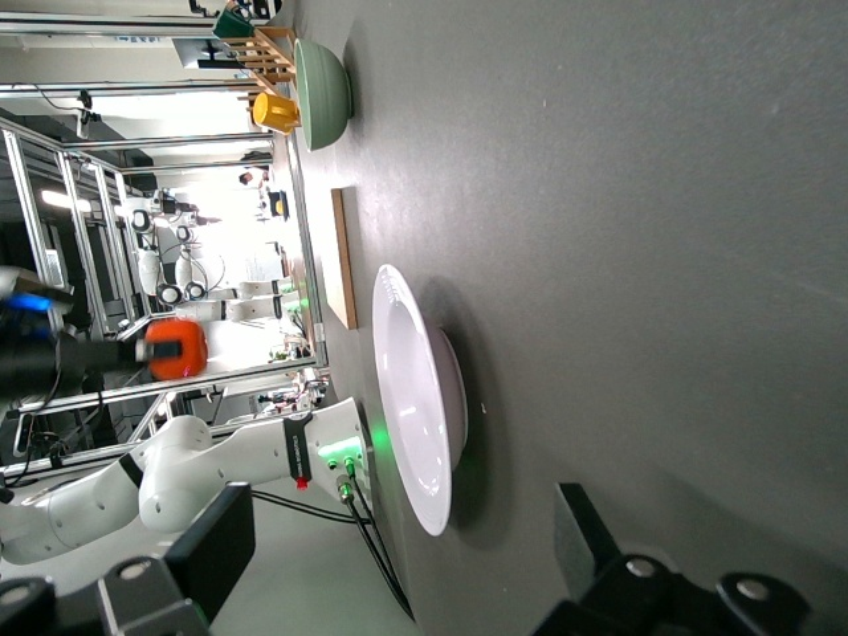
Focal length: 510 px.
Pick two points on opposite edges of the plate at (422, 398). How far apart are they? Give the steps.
Actual size ≈ 18.1 cm
Edge pixels: (401, 273), (446, 528)
Size in the image = √((446 - 401)² + (528 - 273)²) = 259 px
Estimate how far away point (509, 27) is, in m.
0.24
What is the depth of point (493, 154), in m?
0.28
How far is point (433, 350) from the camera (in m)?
0.36
